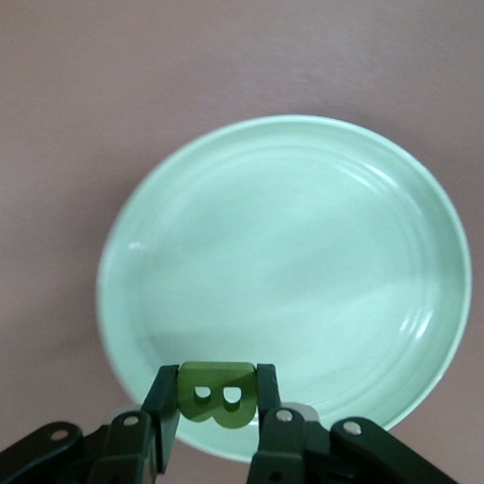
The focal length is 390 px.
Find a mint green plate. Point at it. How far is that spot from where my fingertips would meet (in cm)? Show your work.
Where the fingertips would meet: pixel (216, 385), depth ≈ 16.4 cm
Mint green plate: pixel (292, 242), depth ≈ 22.2 cm
Ahead = object depth - fingertip depth = 22.2 - 16.4 = 5.8 cm
Right of the fingertips ≈ 4.0 cm
Down from the fingertips ≈ -6.0 cm
Total distance = √(ahead² + right² + down²) = √(5.8² + 4.0² + (-6.0)²) = 9.3 cm
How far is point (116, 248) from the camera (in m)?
0.20
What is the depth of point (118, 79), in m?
0.20
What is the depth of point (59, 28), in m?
0.19
